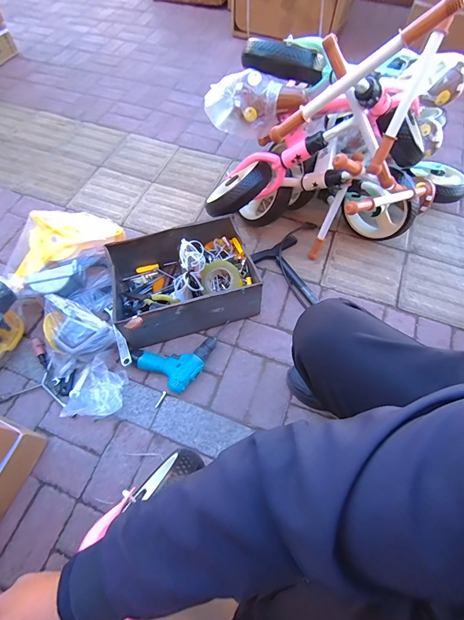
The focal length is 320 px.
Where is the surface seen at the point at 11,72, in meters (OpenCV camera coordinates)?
(-1.084, -1.169, 1.570)

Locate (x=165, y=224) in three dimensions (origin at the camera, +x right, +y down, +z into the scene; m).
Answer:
(-0.241, -0.310, 1.155)

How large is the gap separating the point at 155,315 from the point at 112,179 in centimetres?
74.2

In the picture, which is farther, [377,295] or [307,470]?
[377,295]

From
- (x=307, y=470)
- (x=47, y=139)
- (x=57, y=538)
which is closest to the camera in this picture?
(x=307, y=470)

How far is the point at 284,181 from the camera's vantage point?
3.151 ft

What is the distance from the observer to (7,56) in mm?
1594

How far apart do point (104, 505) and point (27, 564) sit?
0.19 metres

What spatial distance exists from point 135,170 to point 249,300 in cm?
78.4

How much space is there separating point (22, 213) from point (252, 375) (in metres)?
1.01

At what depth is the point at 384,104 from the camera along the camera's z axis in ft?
2.35

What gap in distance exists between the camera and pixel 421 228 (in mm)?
1151

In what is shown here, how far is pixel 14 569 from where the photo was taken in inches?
28.02

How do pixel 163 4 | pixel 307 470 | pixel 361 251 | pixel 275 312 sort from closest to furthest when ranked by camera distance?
1. pixel 307 470
2. pixel 275 312
3. pixel 361 251
4. pixel 163 4

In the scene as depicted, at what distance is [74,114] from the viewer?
4.721 feet

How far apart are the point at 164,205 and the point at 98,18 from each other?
1549 mm

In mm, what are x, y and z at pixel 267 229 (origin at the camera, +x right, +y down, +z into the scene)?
(126, -286, 1138)

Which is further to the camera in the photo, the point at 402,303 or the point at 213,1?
the point at 213,1

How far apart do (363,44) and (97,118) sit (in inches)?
58.54

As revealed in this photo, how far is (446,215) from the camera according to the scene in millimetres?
1180

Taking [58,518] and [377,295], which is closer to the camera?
[58,518]

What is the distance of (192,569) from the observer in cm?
26.3

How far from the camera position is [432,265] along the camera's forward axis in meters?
1.08
